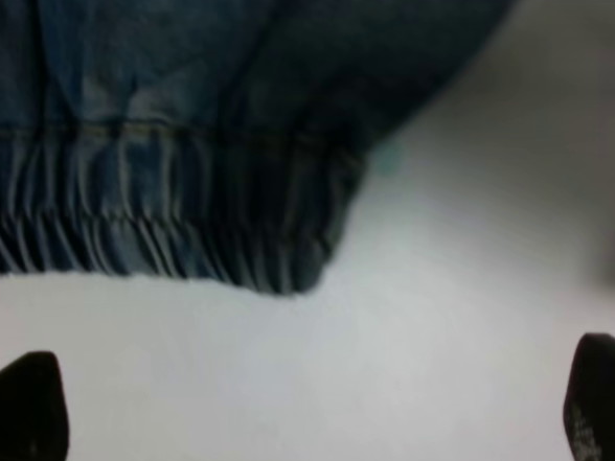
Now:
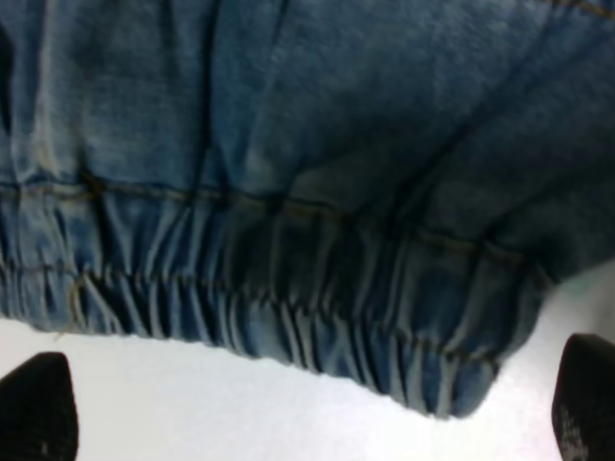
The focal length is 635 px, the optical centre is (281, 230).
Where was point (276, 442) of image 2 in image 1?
[165, 350]
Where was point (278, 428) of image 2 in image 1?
[164, 336]
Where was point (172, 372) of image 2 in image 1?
[62, 306]
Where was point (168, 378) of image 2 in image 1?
[60, 312]
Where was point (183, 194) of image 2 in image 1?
[30, 131]
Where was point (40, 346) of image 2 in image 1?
out of view
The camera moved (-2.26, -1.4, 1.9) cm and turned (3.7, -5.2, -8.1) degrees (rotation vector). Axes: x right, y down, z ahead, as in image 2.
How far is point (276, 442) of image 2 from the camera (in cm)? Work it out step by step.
Same point in image 1: (165, 350)
Lens distortion: small
With the camera's turn undone = (165, 350) rotated by (-3.7, 5.2, 8.1) degrees = (204, 377)
Disparity in x = 204 - 276 = -72 px
Pixels from centre = 204 - 281 = -77 px
Depth = (focal length * move right - pixels from centre * move ahead) / disparity = (635 * (-2.26) - (-77) * 1.9) / (-72) = (-1435.1 - (-146.3)) / (-72) = -1288.8 / (-72) = 17.9 cm
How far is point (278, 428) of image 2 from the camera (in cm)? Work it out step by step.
Same point in image 1: (164, 336)
Lens distortion: small
With the camera's turn undone = (164, 336) rotated by (-3.7, 5.2, 8.1) degrees = (205, 363)
Disparity in x = 205 - 278 = -73 px
Pixels from centre = 205 - 281 = -76 px
Depth = (focal length * move right - pixels from centre * move ahead) / disparity = (635 * (-2.26) - (-76) * 1.9) / (-73) = (-1435.1 - (-144.4)) / (-73) = -1290.7 / (-73) = 17.7 cm
